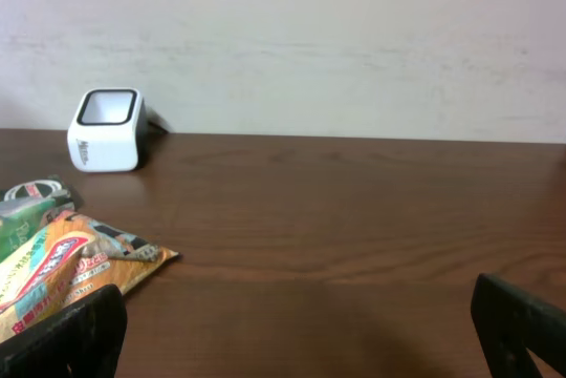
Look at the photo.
Prompt: How far are the tips of the gripper jaws from the snack bag at column 79, row 256, in inches? Return JSON.
Response: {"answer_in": 10.1}

